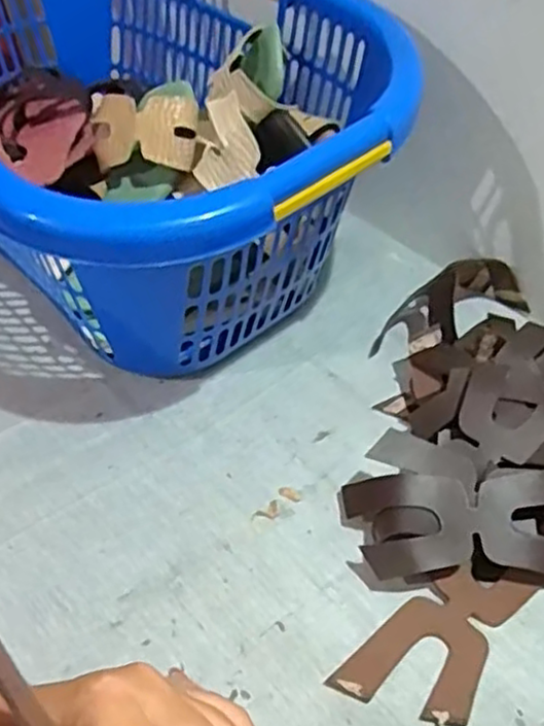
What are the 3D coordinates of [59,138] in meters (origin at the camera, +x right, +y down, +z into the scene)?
(-0.223, -0.225, 0.789)

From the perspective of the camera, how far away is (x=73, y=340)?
2.410 ft

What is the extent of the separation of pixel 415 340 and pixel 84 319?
12.03 inches

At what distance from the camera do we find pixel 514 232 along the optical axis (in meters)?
0.752

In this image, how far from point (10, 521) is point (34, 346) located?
0.214 meters

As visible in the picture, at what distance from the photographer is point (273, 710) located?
1.575ft

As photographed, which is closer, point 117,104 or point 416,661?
point 416,661

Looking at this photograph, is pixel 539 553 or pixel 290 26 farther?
pixel 290 26

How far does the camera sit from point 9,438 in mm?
645

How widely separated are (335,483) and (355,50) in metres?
0.396

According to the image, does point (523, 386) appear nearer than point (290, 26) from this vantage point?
Yes

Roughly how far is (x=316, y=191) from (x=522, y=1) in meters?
0.241

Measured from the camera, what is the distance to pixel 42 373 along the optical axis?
2.327ft

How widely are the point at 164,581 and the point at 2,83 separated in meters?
0.693

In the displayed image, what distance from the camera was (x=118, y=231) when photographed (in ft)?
1.649

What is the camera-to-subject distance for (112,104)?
0.719 metres

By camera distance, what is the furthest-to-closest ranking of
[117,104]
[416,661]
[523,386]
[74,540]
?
1. [117,104]
2. [523,386]
3. [74,540]
4. [416,661]

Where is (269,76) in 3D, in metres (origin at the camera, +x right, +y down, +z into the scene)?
(-0.006, -0.268, 0.773)

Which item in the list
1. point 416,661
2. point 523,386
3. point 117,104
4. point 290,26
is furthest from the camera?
point 290,26

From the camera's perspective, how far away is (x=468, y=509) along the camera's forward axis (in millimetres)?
557

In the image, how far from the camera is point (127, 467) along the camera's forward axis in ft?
2.054

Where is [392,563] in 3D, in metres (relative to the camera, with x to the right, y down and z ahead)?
(0.090, 0.152, 0.535)

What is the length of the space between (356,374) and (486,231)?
0.637 feet
